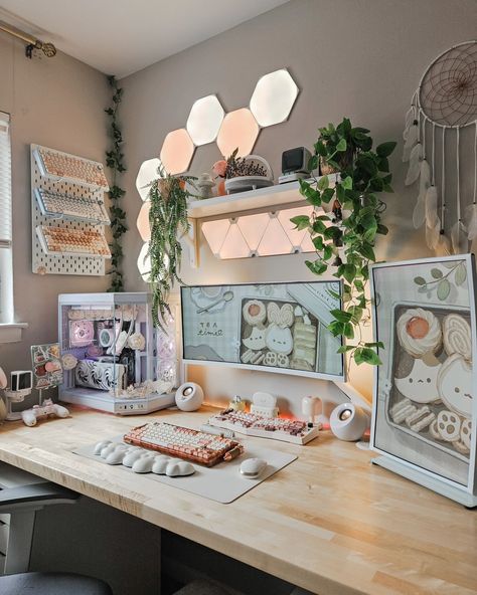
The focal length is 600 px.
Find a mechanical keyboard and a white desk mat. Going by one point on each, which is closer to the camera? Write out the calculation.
Mechanical keyboard: pixel (184, 443), depth ≈ 191.7 cm
White desk mat: pixel (213, 476), depth ≈ 173.4 cm
Comparison: 173.4 < 191.7
Closer to the camera: white desk mat
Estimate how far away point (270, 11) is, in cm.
233.4
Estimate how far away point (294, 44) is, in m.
2.27
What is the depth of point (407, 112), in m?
2.01
